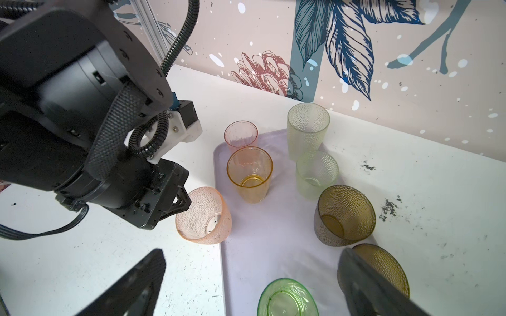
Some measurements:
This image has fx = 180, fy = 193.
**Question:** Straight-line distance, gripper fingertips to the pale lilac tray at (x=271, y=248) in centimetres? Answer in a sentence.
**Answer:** It measures 25.8 centimetres.

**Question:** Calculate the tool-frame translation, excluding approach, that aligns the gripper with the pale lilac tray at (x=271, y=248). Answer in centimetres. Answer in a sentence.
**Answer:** Move 3.8 centimetres to the right and 20.2 centimetres down.

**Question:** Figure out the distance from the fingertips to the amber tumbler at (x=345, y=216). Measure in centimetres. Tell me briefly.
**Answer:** Looks like 28.4 centimetres.

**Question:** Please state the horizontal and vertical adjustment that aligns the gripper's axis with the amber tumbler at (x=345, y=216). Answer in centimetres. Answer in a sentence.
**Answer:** To center the amber tumbler at (x=345, y=216) on the tool axis, the gripper moves 16.9 centimetres to the right and 14.7 centimetres down.

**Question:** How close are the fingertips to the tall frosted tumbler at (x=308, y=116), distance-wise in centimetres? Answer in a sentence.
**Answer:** That's about 34.3 centimetres.

